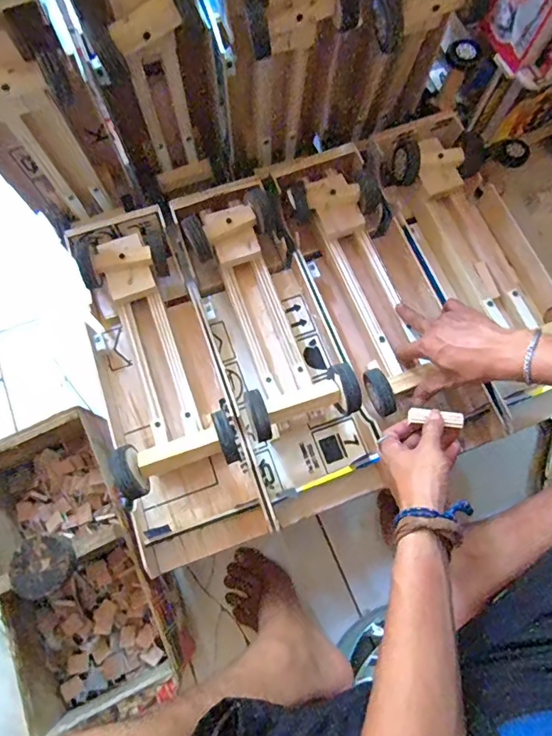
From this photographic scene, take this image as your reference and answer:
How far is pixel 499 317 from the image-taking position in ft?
2.051

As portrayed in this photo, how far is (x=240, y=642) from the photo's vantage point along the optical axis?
2.162 ft

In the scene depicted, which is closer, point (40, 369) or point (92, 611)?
point (92, 611)

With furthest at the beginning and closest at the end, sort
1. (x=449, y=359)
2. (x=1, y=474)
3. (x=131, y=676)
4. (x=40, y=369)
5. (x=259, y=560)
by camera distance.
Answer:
1. (x=40, y=369)
2. (x=259, y=560)
3. (x=1, y=474)
4. (x=131, y=676)
5. (x=449, y=359)

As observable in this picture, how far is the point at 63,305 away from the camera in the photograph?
802 mm

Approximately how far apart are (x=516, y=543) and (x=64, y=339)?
743 millimetres

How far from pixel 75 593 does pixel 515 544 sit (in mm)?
532

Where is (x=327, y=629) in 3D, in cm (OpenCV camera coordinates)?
(7.6, 38.3, 66.5)

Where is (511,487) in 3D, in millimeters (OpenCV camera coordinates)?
(374, 190, 722)

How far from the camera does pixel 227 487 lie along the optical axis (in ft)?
1.962

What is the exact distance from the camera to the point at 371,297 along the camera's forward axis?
0.663m

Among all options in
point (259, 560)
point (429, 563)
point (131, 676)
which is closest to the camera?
point (429, 563)

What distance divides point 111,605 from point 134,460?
0.695ft

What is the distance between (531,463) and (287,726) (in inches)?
20.89

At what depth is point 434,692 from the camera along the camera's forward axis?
314 millimetres

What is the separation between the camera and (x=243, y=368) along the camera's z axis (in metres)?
0.642

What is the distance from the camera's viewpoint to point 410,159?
2.119ft

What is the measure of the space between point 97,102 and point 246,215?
227 millimetres

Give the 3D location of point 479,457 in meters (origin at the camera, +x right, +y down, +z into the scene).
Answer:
(0.337, 0.148, 0.753)

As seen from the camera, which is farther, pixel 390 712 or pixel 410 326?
pixel 410 326

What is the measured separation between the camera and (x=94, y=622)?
56.6 cm

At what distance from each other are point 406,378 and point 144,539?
379 millimetres

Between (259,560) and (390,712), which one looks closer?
(390,712)
